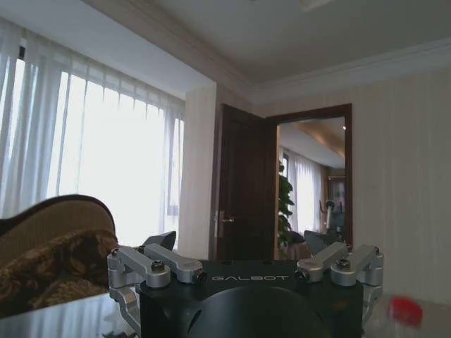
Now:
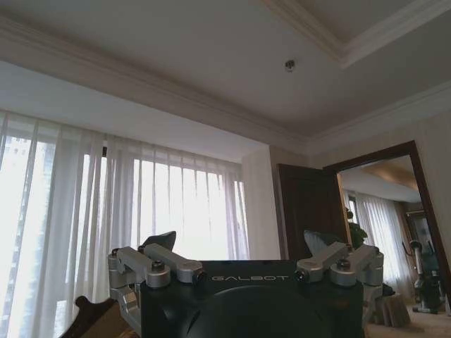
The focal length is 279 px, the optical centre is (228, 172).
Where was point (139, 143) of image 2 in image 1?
[70, 52]
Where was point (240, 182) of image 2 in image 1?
[181, 121]
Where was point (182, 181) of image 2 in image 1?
[117, 109]
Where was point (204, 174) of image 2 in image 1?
[143, 106]
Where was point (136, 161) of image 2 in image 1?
[64, 74]
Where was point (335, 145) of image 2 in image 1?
[280, 98]
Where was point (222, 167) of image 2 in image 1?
[164, 100]
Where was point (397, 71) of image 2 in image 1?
[352, 29]
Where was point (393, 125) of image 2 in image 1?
[336, 87]
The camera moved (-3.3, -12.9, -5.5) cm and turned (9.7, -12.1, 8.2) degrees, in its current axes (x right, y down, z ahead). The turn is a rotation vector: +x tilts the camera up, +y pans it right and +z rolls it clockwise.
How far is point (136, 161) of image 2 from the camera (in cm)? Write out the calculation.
Same point in image 1: (64, 74)
Lens distortion: small
With the camera's turn undone = (64, 74) rotated by (-9.7, 12.1, -8.2) degrees = (132, 148)
Disparity in y = 148 - 161 = -13 px
Pixels from centre = 148 - 172 = -24 px
Depth = (focal length · move down - pixels from centre · move ahead) / disparity = (279 · (-12.9) - (-24) · (-5.5)) / (-13) = (-3599.1 - 132) / (-13) = -3731.1 / (-13) = 287.0 cm
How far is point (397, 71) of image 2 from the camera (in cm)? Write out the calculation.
Same point in image 1: (352, 29)
Lens distortion: small
With the camera's turn undone = (352, 29) rotated by (-9.7, 12.1, -8.2) degrees = (397, 51)
Disparity in y = 51 - 71 = -20 px
Pixels from centre = 51 - 172 = -121 px
Depth = (focal length · move down - pixels from centre · move ahead) / disparity = (279 · (-12.9) - (-121) · (-5.5)) / (-20) = (-3599.1 - 665.5) / (-20) = -4264.6 / (-20) = 213.2 cm
